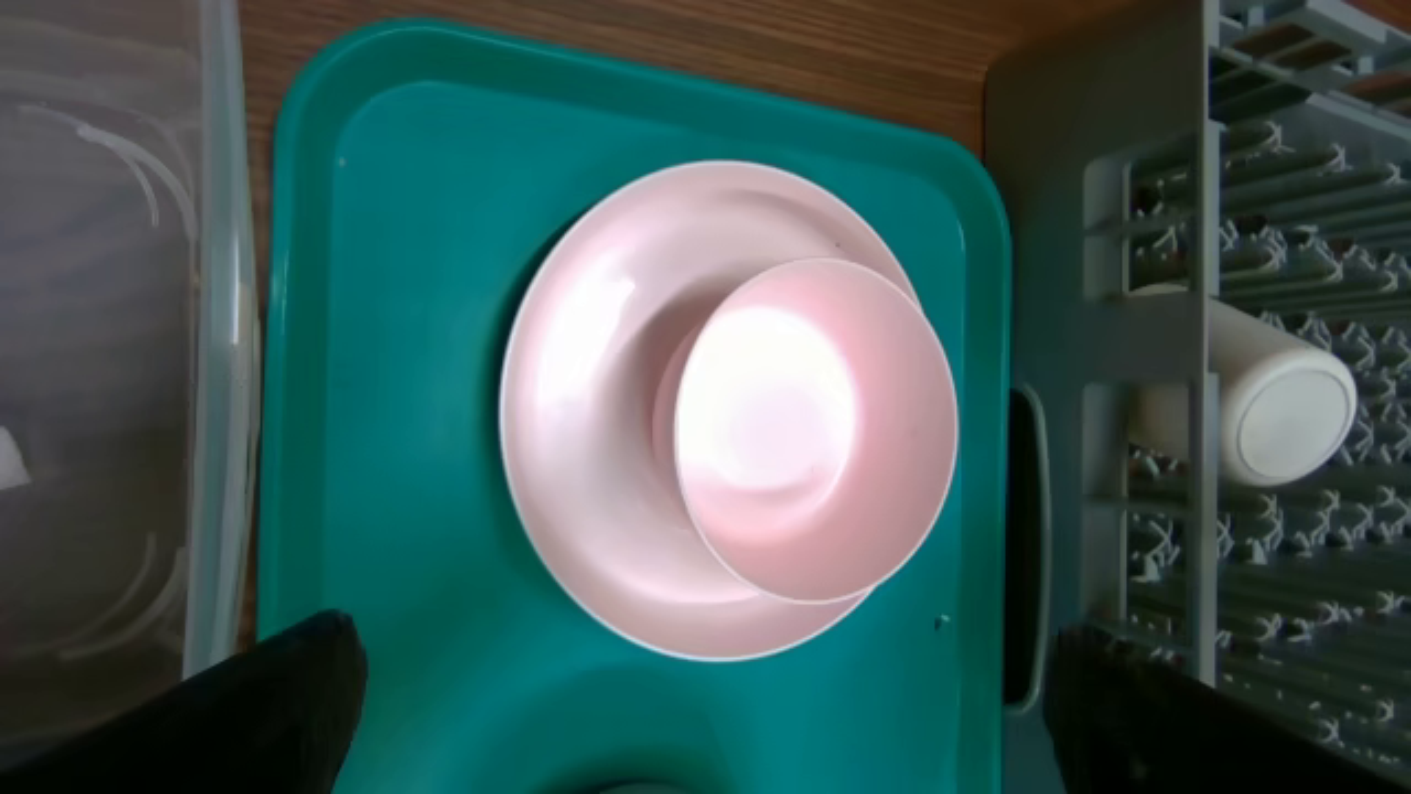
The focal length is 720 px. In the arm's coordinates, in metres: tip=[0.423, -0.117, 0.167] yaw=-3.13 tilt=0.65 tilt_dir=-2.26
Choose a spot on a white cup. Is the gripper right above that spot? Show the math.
White cup: pixel (1286, 384)
Spot straight below the gripper: (487, 506)
Gap right in the picture ≈ 0.268 m
Gap up in the picture ≈ 0.046 m
Picture right, in the arm's axes = (cos(yaw), sin(yaw)) = (cos(-3.13), sin(-3.13)) = (-1.000, -0.012)
Picture up, in the arm's axes = (-sin(yaw), cos(yaw)) = (0.012, -1.000)
Move = gap right · picture right + gap up · picture up = 0.268 · (-1.000, -0.012) + 0.046 · (0.012, -1.000) = (-0.267, -0.049) m
New position = tip + move = (0.423, -0.117) + (-0.267, -0.049) = (0.156, -0.166) m
Length of the move = √((-0.267)² + (-0.049)²) = 0.271 m
Lined up (within 0.02 m)? 0.271 ≥ 0.02, so no
